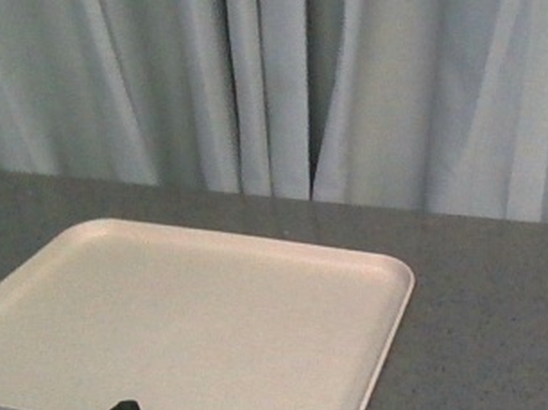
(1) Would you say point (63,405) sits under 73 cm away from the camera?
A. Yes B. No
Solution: A. Yes
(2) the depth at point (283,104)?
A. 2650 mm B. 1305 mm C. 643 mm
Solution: C. 643 mm
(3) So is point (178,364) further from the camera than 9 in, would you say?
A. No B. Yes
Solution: B. Yes
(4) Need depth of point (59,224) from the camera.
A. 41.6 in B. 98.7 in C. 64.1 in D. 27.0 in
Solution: D. 27.0 in
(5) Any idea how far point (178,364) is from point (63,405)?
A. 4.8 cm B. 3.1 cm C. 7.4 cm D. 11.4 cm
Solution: C. 7.4 cm
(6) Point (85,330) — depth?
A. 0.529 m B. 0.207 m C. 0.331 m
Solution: A. 0.529 m
